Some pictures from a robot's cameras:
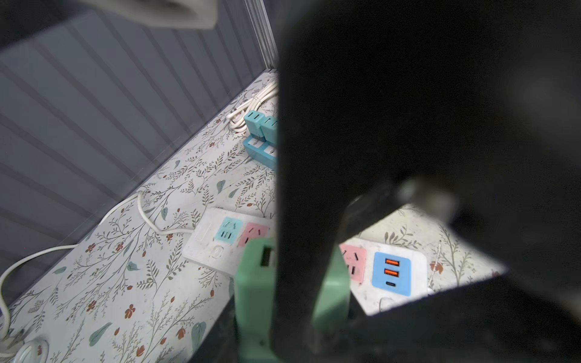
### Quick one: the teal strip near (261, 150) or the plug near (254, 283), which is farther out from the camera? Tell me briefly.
The teal strip, I'd say.

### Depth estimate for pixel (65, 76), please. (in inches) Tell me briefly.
The depth is 14 inches.

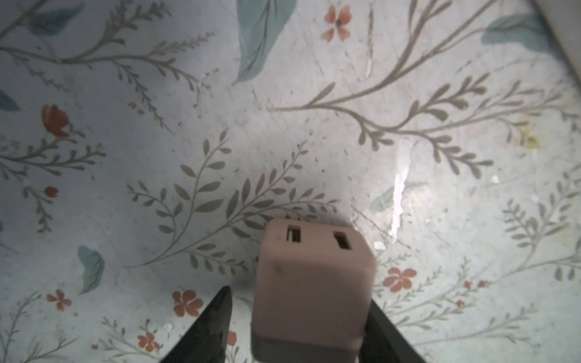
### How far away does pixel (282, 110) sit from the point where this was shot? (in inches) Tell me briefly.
It's about 3 inches away.

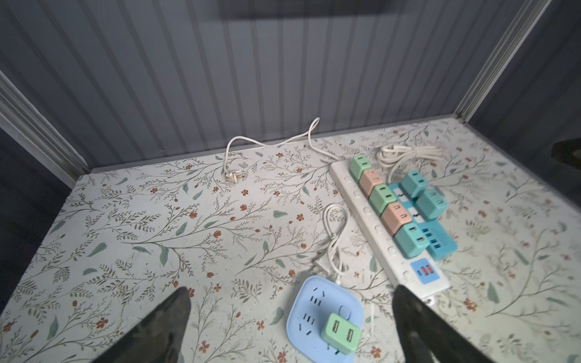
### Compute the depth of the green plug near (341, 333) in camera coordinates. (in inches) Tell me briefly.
The green plug near (341, 333) sits about 10 inches away.

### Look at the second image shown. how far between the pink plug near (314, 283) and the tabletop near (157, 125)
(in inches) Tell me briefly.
Somewhere around 3 inches.

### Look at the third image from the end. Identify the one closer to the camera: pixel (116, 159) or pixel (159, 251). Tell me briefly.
Looks like pixel (159, 251).

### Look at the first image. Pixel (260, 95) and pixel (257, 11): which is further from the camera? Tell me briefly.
Pixel (257, 11) lies farther out.

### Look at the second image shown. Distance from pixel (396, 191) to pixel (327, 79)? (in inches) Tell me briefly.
Around 2 inches, point to point.

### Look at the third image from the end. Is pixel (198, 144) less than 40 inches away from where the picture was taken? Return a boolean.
true

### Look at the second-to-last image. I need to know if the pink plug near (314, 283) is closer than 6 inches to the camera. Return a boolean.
true

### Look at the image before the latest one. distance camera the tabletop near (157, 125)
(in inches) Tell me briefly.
About 3 inches.

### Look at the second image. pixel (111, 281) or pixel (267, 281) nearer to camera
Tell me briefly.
That's pixel (267, 281).

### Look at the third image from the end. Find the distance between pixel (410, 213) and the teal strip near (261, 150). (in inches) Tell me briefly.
Close to 10 inches.

